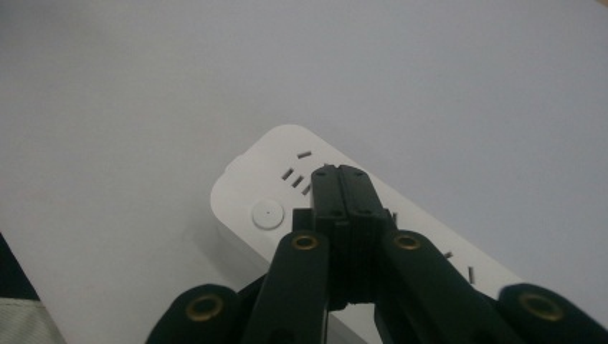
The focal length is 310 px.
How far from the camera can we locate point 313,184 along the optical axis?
0.095 meters

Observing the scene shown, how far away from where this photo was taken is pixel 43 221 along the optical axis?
0.536ft

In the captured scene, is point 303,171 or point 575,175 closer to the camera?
point 303,171

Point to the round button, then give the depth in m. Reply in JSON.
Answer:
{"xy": [268, 214], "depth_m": 0.146}

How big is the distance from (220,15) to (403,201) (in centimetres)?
20.7

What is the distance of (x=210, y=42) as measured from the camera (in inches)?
9.30

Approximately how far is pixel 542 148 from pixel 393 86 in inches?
4.56

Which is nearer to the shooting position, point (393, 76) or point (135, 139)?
point (135, 139)

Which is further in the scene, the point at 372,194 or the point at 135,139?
the point at 135,139

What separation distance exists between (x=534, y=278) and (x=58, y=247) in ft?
0.857

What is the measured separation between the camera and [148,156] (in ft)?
0.614

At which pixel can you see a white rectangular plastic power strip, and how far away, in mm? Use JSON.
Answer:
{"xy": [287, 194], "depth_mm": 153}

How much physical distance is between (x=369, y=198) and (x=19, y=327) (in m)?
0.172

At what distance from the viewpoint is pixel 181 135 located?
0.196 meters

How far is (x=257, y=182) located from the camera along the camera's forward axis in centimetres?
15.4

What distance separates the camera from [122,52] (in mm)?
222

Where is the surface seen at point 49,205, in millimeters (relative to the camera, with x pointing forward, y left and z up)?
(167, 138, -18)

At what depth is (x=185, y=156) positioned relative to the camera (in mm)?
190

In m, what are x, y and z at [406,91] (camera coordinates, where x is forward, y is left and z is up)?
(0.235, -0.078, 0.061)
